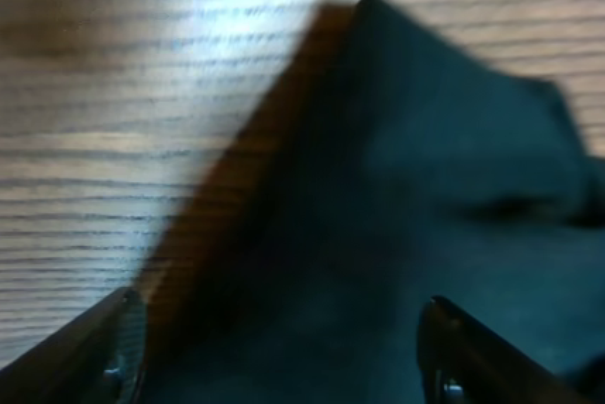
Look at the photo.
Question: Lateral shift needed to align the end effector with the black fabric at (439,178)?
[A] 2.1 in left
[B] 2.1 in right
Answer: B

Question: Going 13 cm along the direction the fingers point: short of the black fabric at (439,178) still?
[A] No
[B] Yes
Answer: A

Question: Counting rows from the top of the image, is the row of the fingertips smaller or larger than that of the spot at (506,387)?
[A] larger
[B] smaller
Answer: B

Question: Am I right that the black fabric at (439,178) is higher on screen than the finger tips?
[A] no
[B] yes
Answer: B

